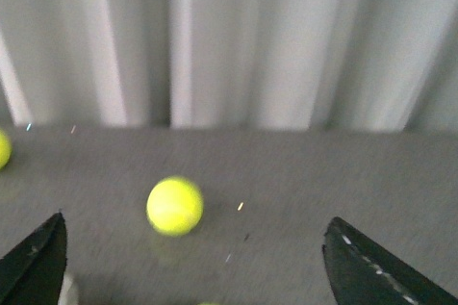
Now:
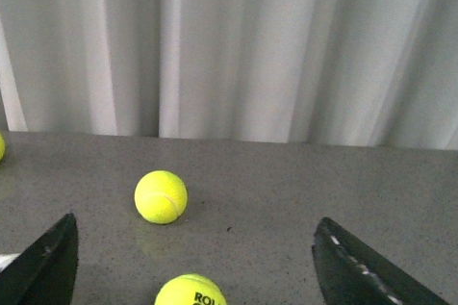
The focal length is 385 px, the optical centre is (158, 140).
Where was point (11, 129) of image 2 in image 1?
[16, 123]
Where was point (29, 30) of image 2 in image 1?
[26, 22]
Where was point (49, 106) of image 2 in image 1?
[54, 98]
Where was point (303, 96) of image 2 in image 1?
[326, 81]
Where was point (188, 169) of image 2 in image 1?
[202, 166]
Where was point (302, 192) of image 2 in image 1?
[324, 191]
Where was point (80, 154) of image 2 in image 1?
[89, 151]
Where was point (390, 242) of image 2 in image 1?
[419, 250]
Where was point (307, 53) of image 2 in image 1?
[332, 36]
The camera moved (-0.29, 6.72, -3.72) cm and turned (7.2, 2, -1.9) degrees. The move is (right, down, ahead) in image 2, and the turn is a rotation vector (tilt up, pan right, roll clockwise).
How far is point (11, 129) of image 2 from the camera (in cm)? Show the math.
Match in image 1: (16, 123)
Lens distortion: small
Corrected for the turn = (16, 123) rotated by (-7.2, -2, 1.9) degrees = (0, 167)
Parallax in y = 167 - 129 = 38 px
Pixels from centre = 167 - 140 = 27 px
Depth = (focal length * move down - pixels from centre * move ahead) / parallax = (385 * 6.72 - 27 * (-3.72)) / 38 = (2587.2 - (-100.44)) / 38 = 2687.64 / 38 = 70.7 cm
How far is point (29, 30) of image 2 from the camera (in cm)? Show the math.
Match in image 1: (26, 22)
Lens distortion: small
Corrected for the turn = (26, 22) rotated by (-7.2, -2, 1.9) degrees = (18, 68)
Parallax in y = 68 - 30 = 38 px
Pixels from centre = 68 - 140 = -72 px
Depth = (focal length * move down - pixels from centre * move ahead) / parallax = (385 * 6.72 - (-72) * (-3.72)) / 38 = (2587.2 - 267.84) / 38 = 2319.36 / 38 = 61.0 cm
